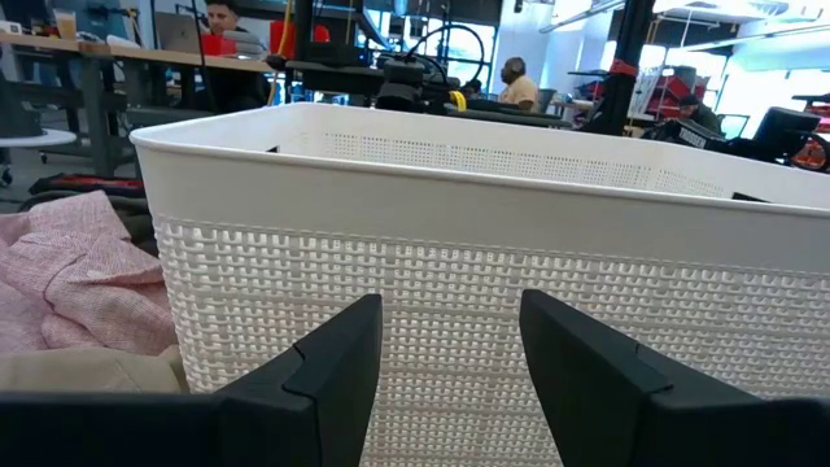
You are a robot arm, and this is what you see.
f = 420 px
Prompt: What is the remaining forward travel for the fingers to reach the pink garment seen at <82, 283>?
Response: 10.2cm.

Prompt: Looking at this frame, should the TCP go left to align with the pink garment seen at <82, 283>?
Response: Yes.

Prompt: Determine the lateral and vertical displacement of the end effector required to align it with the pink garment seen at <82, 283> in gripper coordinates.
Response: 18.9cm to the left and 4.3cm down.

